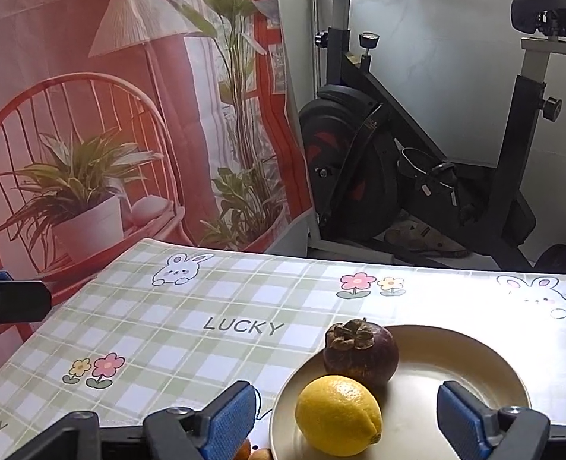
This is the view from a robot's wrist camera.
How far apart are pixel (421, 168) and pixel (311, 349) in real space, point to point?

59.2 centimetres.

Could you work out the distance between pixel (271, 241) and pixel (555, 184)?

81.5 centimetres.

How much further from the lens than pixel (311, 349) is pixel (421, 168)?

47.7 centimetres.

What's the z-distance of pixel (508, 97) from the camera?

109.1 centimetres.

